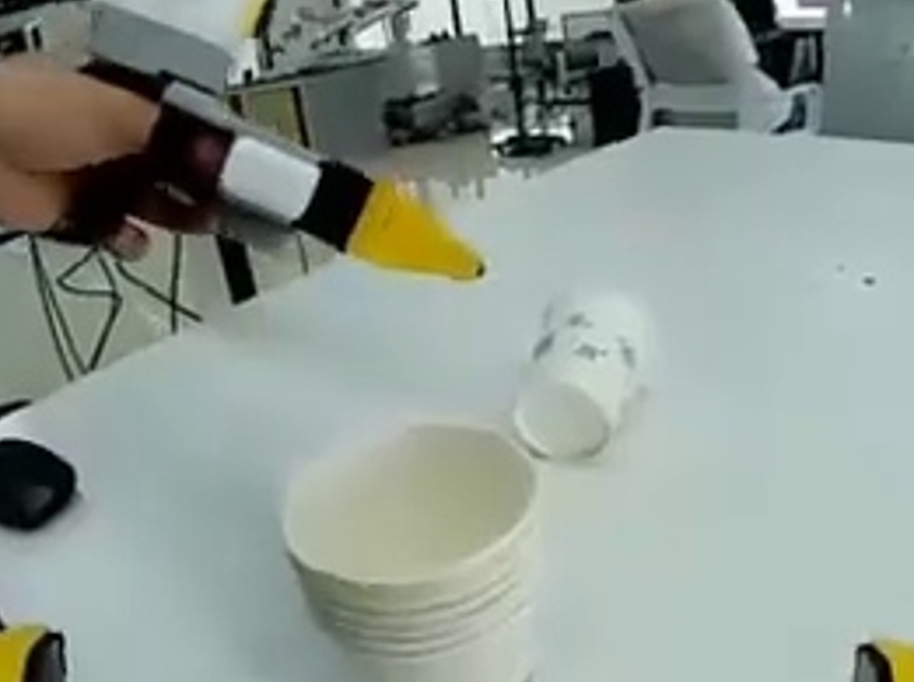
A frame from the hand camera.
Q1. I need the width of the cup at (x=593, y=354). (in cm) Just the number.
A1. 5.6

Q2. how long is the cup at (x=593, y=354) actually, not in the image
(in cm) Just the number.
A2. 9.6

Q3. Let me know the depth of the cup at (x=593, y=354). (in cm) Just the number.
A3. 38.3

